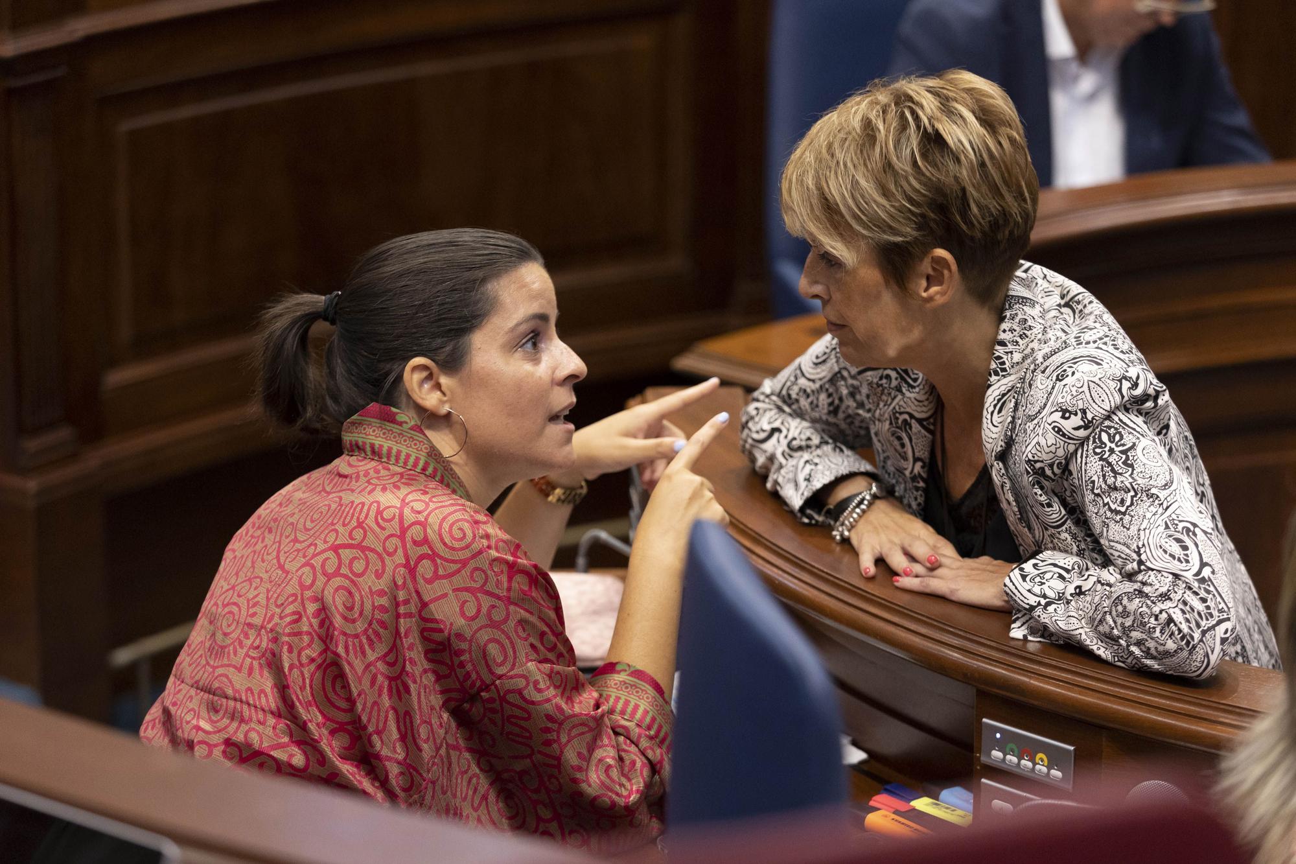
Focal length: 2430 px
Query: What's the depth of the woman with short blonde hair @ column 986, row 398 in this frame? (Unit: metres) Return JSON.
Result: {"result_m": 2.57}
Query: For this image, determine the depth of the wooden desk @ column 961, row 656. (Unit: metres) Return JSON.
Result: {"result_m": 2.40}
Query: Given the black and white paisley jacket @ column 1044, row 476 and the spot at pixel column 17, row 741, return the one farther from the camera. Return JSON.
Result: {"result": "black and white paisley jacket @ column 1044, row 476"}
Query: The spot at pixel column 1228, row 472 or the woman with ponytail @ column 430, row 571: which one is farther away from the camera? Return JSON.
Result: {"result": "spot at pixel column 1228, row 472"}
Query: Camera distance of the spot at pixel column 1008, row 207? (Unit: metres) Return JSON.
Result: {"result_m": 2.52}
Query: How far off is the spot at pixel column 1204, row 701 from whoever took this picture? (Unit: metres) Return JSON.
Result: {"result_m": 2.31}
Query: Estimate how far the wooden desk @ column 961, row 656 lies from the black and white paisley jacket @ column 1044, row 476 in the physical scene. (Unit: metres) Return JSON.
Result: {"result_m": 0.22}
